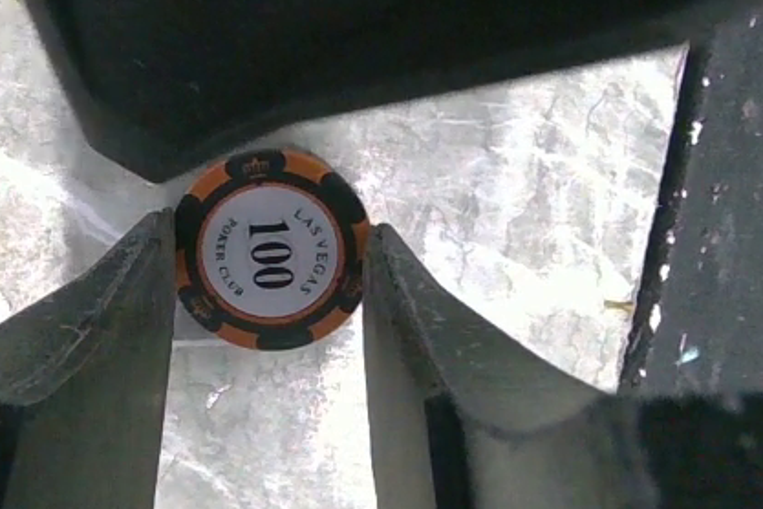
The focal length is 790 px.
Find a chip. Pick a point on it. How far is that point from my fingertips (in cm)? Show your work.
Where the fingertips would meet: pixel (274, 237), depth ≈ 14.9 cm
Chip: pixel (268, 213), depth ≈ 14.9 cm
Ahead = object depth - fingertip depth = 14.9 - 14.9 = 0.0 cm
Right of the fingertips ≈ -0.1 cm
Down from the fingertips ≈ -0.4 cm
Total distance = √(ahead² + right² + down²) = √(0.0² + (-0.1)² + (-0.4)²) = 0.4 cm
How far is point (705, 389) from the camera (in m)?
0.180
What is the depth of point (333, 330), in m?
0.154
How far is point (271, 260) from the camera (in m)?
0.151
